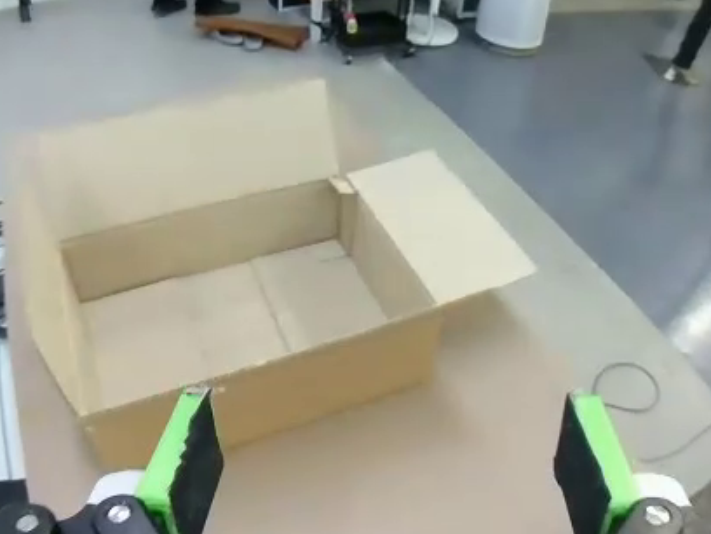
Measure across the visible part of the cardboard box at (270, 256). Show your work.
Physical size ~ 36.8 cm
Opposite edges: (233, 94), (308, 419)
Apparent size = sqrt((308 - 233)**2 + (419 - 94)**2) = 334 px
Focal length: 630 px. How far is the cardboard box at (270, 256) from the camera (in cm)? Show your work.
Depth = focal length * physical size / apparent size = 630 * 36.8 / 334 = 69.4 cm
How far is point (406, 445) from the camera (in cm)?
61.6
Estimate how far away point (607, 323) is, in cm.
194.5
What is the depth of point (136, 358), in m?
0.673
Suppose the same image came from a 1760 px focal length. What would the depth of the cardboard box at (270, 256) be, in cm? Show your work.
Depth = focal length * physical size / apparent size = 1760 * 36.8 / 334 = 193.9 cm
